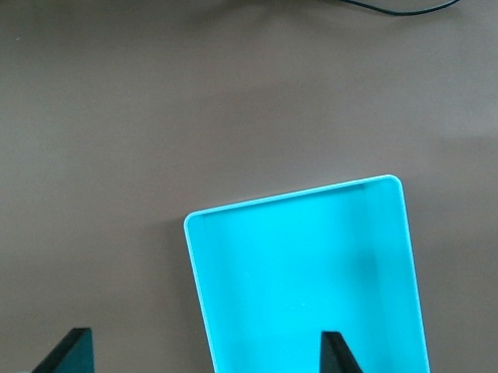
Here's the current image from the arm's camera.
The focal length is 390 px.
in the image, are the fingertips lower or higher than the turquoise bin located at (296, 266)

Lower.

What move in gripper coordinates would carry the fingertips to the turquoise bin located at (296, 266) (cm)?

9.7 centimeters to the right, 7.4 centimeters down, 35.3 centimeters forward.

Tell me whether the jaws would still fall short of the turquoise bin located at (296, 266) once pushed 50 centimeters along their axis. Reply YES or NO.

NO.

